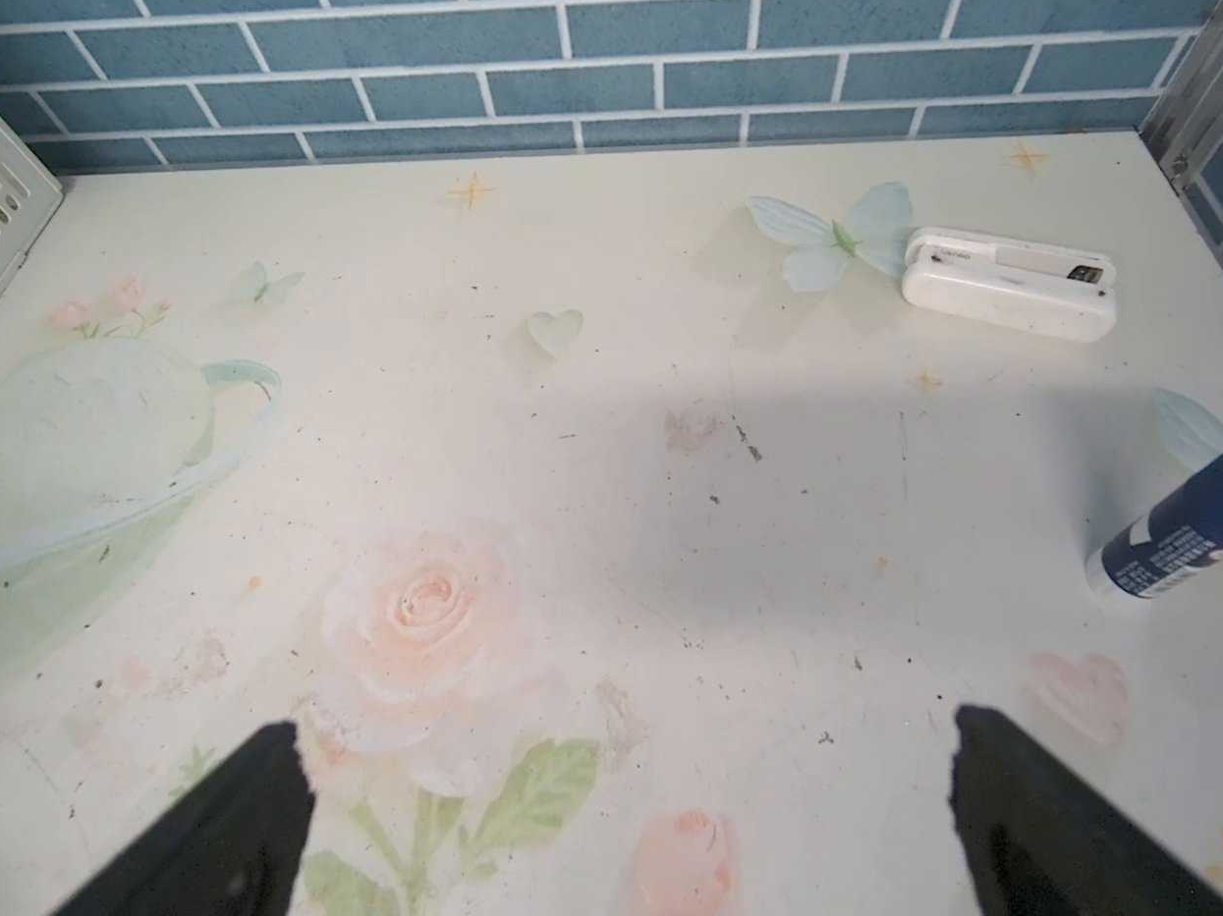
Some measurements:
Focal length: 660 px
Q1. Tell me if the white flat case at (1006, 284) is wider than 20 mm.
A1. Yes

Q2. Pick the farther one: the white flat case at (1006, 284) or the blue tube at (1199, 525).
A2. The farther one is the white flat case.

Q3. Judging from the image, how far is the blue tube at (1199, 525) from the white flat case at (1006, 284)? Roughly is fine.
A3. Close to 0.15 m.

